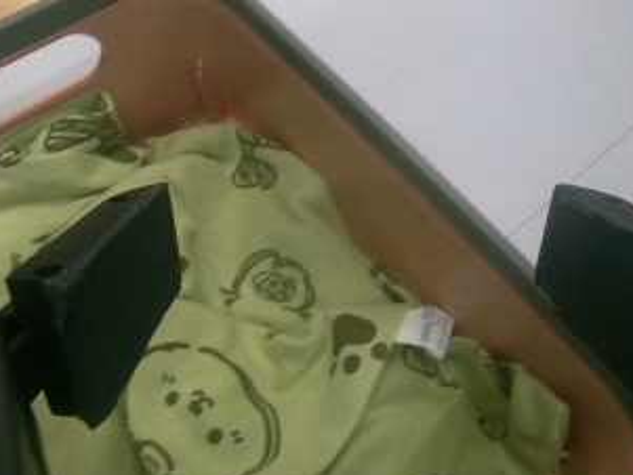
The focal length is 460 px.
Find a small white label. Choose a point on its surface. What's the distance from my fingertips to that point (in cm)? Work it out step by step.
Where the fingertips would meet: pixel (347, 232), depth ≈ 10.8 cm
Small white label: pixel (425, 328), depth ≈ 18.1 cm
Ahead = object depth − fingertip depth = 18.1 − 10.8 = 7.3 cm
Right of the fingertips ≈ 3.4 cm
Down from the fingertips ≈ 3.5 cm
Total distance = √(ahead² + right² + down²) = √(7.3² + 3.4² + 3.5²) = 8.8 cm
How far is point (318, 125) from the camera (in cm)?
18.7
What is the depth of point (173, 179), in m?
0.202
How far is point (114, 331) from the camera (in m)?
0.077
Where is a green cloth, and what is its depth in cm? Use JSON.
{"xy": [282, 408], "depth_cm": 17.5}
